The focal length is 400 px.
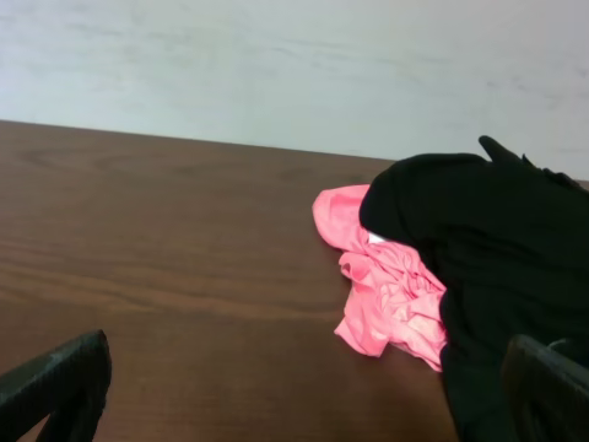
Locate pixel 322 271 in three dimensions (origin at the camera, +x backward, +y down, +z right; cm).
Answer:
(-37.6, 4.8, 2.6)

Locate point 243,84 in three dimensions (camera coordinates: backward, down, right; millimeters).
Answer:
(-563, -193, -71)

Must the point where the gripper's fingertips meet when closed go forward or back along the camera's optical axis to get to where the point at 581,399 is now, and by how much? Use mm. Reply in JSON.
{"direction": "back", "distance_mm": 29}

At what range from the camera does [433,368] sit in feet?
0.947

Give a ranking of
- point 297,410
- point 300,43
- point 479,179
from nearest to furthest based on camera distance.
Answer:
point 297,410 < point 479,179 < point 300,43

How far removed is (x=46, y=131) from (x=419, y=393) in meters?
0.592

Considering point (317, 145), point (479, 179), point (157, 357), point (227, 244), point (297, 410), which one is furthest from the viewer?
point (317, 145)

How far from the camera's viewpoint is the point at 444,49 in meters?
0.529

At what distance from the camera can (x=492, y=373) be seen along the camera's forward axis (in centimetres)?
25.4

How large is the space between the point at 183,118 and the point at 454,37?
15.57 inches

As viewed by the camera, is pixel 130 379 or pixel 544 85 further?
pixel 544 85

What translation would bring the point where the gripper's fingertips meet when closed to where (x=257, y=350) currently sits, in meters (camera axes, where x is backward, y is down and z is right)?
(-0.200, 0.061, -0.030)

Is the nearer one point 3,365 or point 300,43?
point 3,365

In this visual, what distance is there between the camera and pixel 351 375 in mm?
284

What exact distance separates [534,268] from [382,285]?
0.113m

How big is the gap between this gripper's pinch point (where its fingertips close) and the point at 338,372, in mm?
206

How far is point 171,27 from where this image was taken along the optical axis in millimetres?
526

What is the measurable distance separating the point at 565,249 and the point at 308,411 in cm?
21.6

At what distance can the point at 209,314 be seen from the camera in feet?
1.049

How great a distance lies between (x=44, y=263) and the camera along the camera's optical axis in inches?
13.83

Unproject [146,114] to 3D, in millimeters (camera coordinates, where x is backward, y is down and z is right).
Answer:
(-591, -157, -217)

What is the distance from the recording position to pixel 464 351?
268 mm

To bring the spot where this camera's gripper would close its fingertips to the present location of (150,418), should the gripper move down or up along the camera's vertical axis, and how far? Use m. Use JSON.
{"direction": "down", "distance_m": 0.086}

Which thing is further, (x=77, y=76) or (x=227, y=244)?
(x=77, y=76)

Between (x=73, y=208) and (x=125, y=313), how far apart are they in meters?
0.174

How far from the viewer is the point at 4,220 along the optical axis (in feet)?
1.304

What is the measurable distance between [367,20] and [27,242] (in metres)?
0.464
